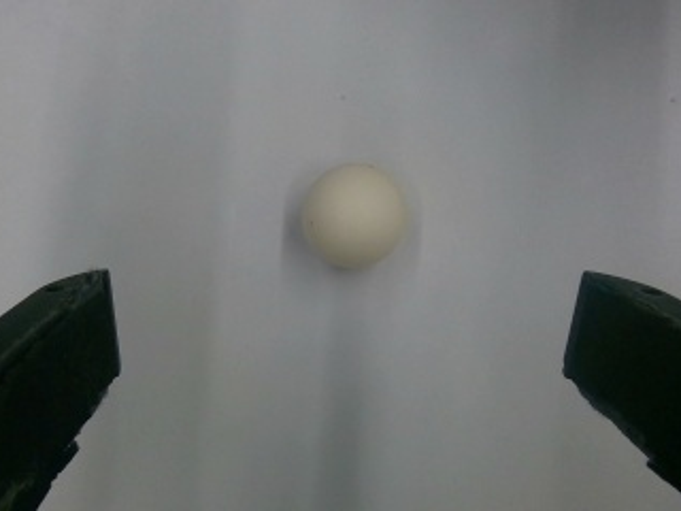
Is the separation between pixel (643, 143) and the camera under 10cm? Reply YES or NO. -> NO
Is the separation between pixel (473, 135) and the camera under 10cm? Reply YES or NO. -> NO
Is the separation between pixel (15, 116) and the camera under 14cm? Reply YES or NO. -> NO
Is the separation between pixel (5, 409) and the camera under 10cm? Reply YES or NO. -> YES
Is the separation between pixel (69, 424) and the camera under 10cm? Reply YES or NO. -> YES
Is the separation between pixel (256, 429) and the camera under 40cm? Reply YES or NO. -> YES
